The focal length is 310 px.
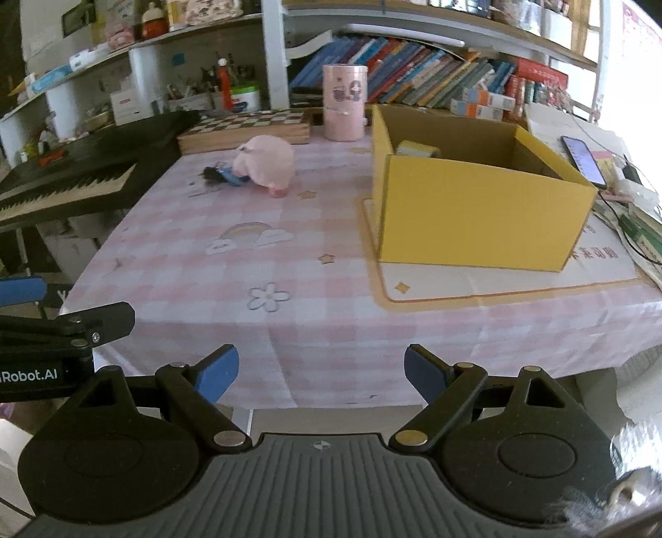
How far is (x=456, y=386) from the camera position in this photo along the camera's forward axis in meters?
0.076

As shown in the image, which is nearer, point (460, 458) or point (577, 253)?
point (460, 458)

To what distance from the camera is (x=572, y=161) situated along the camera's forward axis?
0.474 m

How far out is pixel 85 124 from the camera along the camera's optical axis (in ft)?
2.490

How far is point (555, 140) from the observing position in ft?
1.695

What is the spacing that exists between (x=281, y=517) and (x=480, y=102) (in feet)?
2.961

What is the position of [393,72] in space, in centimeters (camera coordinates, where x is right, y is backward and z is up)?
(19.1, -66.8, 52.9)

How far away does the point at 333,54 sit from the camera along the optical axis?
64.2cm

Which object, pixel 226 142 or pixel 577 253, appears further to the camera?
pixel 226 142

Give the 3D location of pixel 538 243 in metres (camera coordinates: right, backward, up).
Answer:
(0.237, -0.274, 0.035)

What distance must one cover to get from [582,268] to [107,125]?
4.210 feet

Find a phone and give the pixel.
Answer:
[581, 159]

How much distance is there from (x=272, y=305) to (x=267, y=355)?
0.053 m

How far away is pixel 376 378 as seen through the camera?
31.9cm

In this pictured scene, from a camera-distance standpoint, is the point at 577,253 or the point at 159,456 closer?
the point at 159,456

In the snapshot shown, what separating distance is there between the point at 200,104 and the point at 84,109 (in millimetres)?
555

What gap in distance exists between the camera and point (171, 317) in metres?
0.272

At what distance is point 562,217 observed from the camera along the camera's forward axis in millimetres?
247
